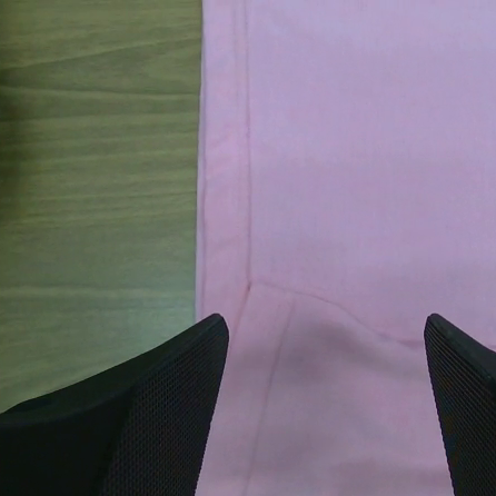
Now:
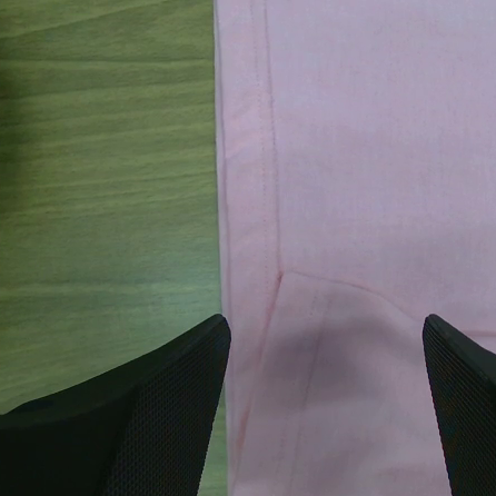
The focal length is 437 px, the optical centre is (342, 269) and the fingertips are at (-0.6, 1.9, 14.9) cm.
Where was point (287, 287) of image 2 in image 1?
[254, 296]
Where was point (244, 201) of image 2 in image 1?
[220, 218]
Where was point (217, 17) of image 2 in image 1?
[204, 58]
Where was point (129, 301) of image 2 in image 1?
[111, 305]
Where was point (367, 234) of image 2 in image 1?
[329, 251]
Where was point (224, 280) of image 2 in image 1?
[198, 288]
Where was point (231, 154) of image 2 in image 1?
[211, 176]
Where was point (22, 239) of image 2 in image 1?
[16, 245]
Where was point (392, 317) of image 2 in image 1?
[349, 325]
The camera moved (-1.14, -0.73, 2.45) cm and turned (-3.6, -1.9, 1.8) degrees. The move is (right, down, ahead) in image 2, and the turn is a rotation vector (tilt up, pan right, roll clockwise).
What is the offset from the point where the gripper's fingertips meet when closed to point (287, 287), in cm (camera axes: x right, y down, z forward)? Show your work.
Same point in image 1: (254, 296)
Lens distortion: small
With the camera's turn undone = (254, 296) rotated by (3.6, 1.9, -1.8) degrees = (270, 271)
Parallax in x = 270 − 287 = -17 px
Pixels from centre = 270 − 342 = -72 px
Depth = (focal length × move right − pixels from centre × move ahead) ÷ parallax = (437 × (-1.14) − (-72) × 2.45) ÷ (-17) = (-498.18 − (-176.4)) ÷ (-17) = -321.78 ÷ (-17) = 18.9 cm
Right of the camera = (x − centre x) × depth ÷ focal length = (287 − 342) × 18.9 ÷ 437 = -2.4 cm
Down from the camera = (y − centre y) × depth ÷ focal length = (287 − 269) × 18.9 ÷ 437 = 0.8 cm
Offset = (right, down, depth) − fingertips = (-2.4, 0.8, 18.9) − (-0.6, 1.9, 14.9) = (-1.8, -1.1, 4.0) cm
Between the fingers? no
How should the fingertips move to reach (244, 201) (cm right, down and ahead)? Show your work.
Same point in image 1: (220, 218)
Lens distortion: small
With the camera's turn undone = (220, 218) rotated by (3.6, 1.9, -1.8) degrees = (232, 194)
Parallax in x = 232 − 244 = -12 px
Pixels from centre = 232 − 342 = -110 px
Depth = (focal length × move right − pixels from centre × move ahead) ÷ parallax = (437 × (-1.14) − (-110) × 2.45) ÷ (-12) = (-498.18 − (-269.5)) ÷ (-12) = -228.68 ÷ (-12) = 19.1 cm
Right of the camera = (x − centre x) × depth ÷ focal length = (244 − 342) × 19.1 ÷ 437 = -4.3 cm
Down from the camera = (y − centre y) × depth ÷ focal length = (201 − 269) × 19.1 ÷ 437 = -3.0 cm
Offset = (right, down, depth) − fingertips = (-4.3, -3.0, 19.1) − (-0.6, 1.9, 14.9) = (-3.7, -4.9, 4.2) cm
Between the fingers? no
